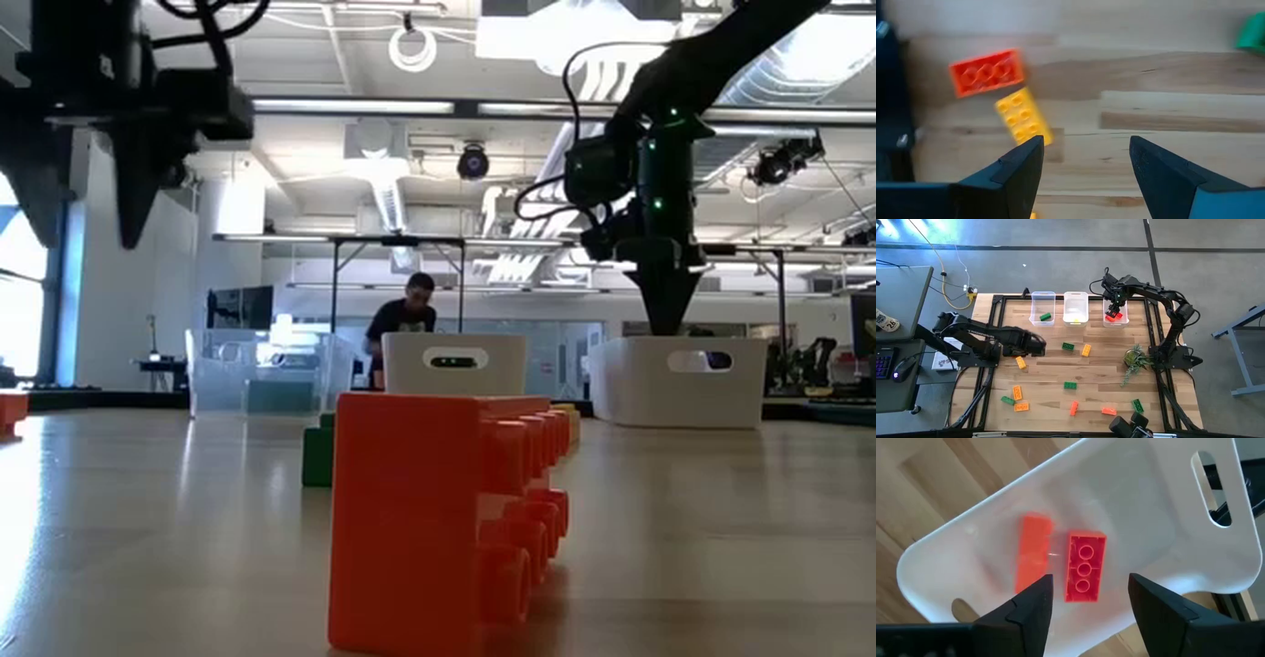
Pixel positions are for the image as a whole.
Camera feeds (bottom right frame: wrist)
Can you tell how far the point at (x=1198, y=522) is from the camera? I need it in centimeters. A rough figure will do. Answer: around 16 centimeters
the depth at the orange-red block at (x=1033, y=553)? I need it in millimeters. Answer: around 163 millimeters
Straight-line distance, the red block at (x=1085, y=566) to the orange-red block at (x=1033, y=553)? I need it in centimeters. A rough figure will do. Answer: around 5 centimeters
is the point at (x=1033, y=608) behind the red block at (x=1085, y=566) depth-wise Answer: no
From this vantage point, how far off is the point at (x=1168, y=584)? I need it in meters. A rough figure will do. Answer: around 0.18 meters
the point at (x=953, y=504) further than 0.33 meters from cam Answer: no
